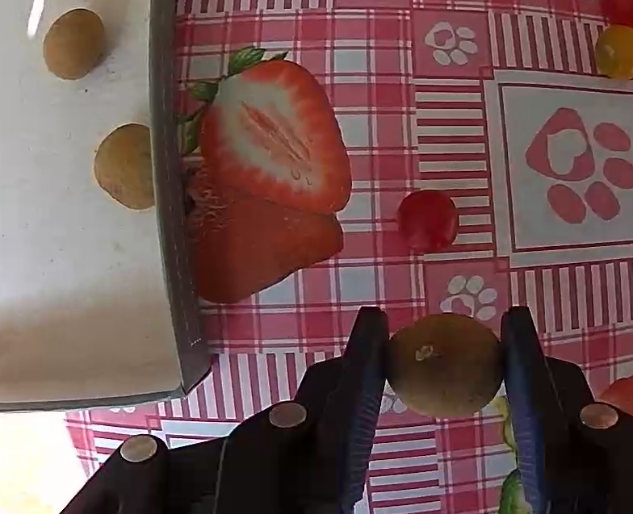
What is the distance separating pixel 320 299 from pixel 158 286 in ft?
0.184

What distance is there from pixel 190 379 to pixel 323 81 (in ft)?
0.353

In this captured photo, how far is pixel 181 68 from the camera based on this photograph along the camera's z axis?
0.560ft

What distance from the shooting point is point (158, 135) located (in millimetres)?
139

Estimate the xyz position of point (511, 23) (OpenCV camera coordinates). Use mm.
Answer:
(72, -89, 165)

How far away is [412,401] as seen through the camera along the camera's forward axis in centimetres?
11.1

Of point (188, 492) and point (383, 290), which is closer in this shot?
point (188, 492)

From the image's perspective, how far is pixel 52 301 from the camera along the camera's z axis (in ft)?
0.546

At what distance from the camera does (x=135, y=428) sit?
0.169 m

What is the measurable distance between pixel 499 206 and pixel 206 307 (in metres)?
0.107

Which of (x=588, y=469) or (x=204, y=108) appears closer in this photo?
(x=588, y=469)

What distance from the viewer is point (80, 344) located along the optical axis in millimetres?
166

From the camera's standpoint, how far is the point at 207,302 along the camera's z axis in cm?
16.9

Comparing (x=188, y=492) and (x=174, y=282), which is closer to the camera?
(x=188, y=492)

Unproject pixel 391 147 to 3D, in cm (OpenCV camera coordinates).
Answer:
(2.5, -3.7, 16.6)

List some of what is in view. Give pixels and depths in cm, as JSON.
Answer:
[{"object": "brown-green round fruit", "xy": [445, 365], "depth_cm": 10.5}, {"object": "white tray", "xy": [162, 31], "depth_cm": 14.9}, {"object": "red tomato", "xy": [429, 220], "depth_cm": 15.2}]

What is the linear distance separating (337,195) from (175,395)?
0.083 metres

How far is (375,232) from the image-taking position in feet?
0.546
